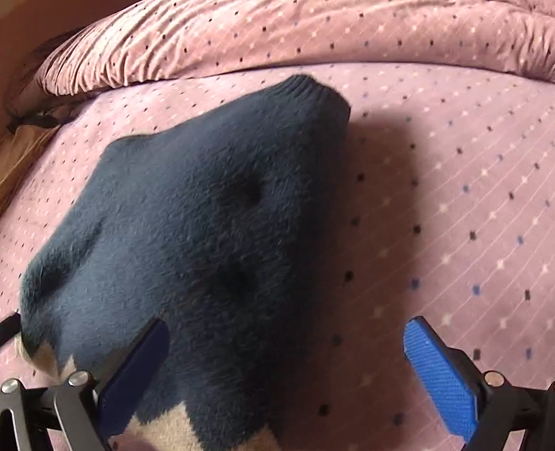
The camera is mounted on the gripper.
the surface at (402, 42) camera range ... 340 millimeters.
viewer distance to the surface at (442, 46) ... 325 millimeters.
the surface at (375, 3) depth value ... 333 millimeters.
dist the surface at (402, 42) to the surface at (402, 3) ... 81 millimeters.
